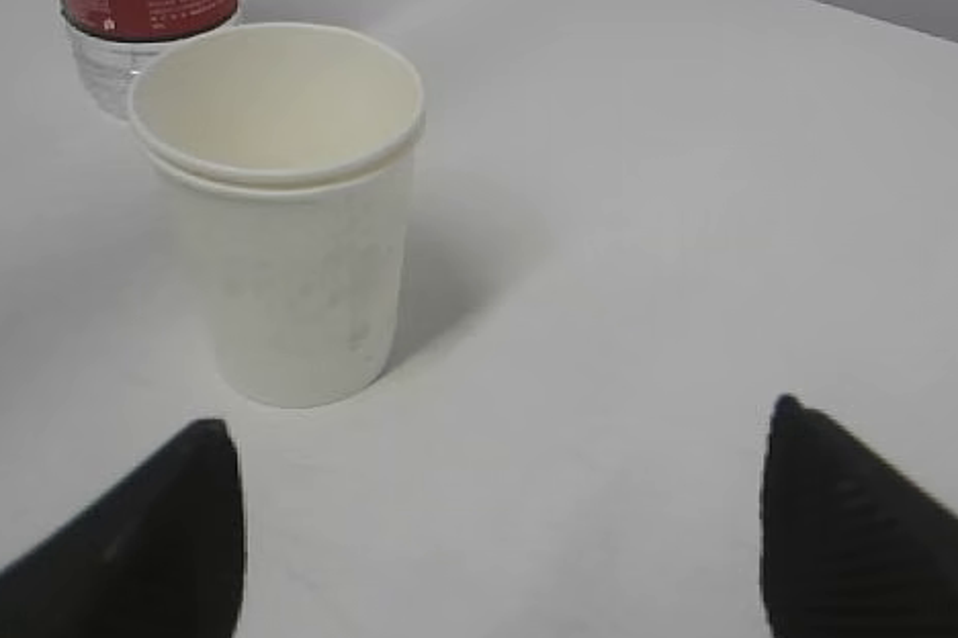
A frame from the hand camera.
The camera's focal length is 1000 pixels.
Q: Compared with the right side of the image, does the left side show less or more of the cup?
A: more
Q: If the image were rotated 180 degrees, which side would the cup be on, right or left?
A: right
